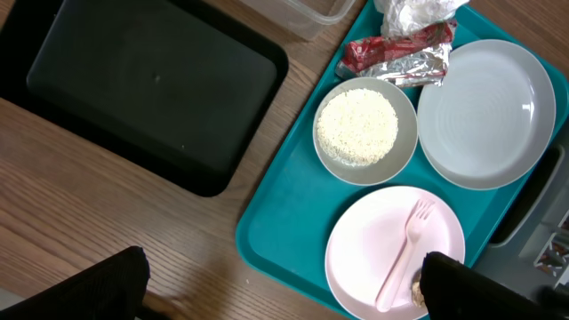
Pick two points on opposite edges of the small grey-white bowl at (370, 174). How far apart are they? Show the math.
Actual size ≈ 12.5 cm
Opposite edges: (365, 77), (365, 185)
Apparent size = 185 − 77 = 108 px
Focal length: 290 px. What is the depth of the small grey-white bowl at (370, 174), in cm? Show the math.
Depth = focal length × actual size ÷ apparent size = 290 × 12.5 ÷ 108 = 33.6 cm
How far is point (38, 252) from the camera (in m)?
0.35
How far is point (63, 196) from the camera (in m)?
0.35
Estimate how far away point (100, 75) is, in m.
0.33
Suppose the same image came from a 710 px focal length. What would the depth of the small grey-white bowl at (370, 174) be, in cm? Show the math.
Depth = focal length × actual size ÷ apparent size = 710 × 12.5 ÷ 108 = 82.2 cm
